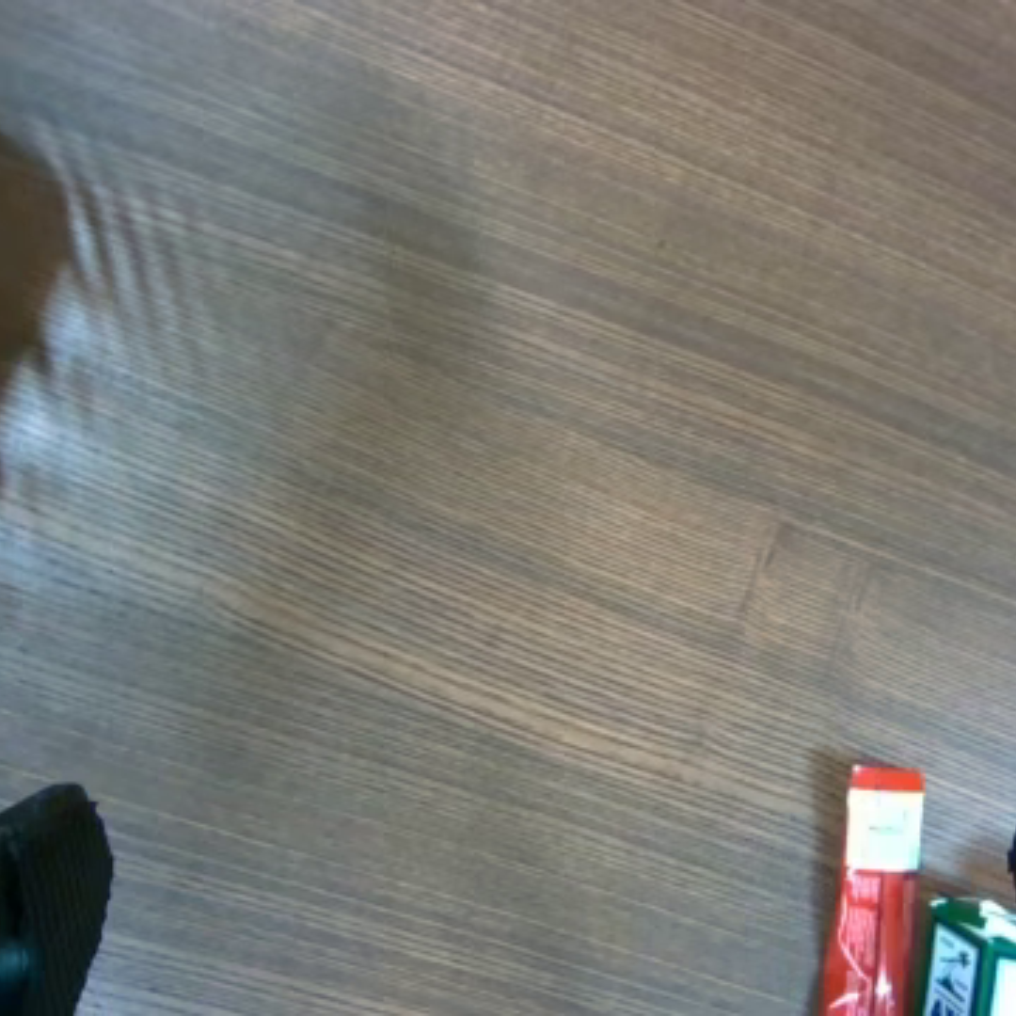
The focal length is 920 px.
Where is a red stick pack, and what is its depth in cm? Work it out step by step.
Position in the image: (876, 912)
Opposite edges: (839, 890), (915, 897)
Size in the image = sqrt((915 - 839)**2 + (897 - 890)**2) = 76 px
True size ~ 2.6 cm
Depth = focal length * true size / size in the image = 920 * 2.6 / 76 = 31.5 cm
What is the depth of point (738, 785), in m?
0.303
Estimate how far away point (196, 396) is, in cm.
28.9
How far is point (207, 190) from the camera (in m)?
0.298
